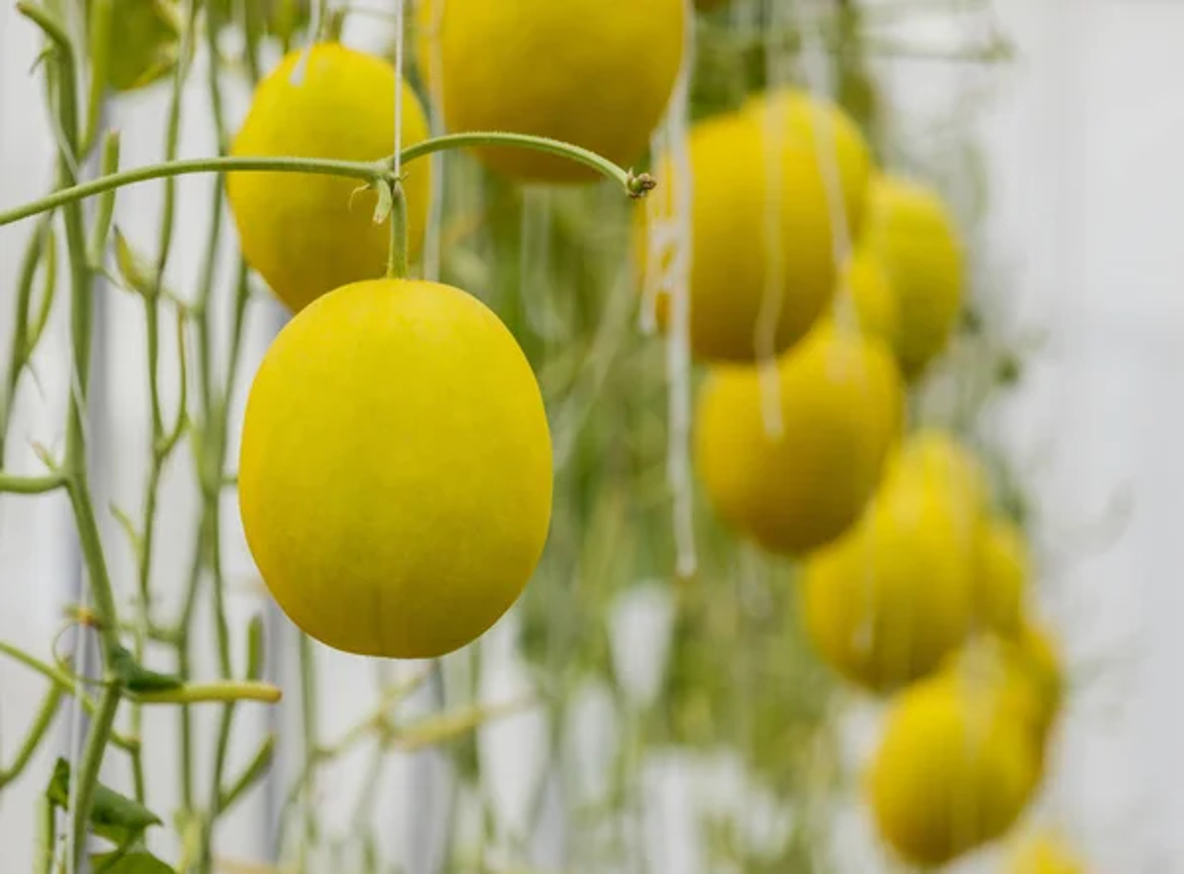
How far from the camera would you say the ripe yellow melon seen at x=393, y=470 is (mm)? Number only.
1121

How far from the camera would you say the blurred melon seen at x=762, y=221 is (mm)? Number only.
1679

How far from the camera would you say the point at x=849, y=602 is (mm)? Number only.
2071

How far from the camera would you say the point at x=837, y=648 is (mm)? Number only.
2083

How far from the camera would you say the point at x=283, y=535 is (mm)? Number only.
1142

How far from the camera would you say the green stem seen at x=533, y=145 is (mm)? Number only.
1099

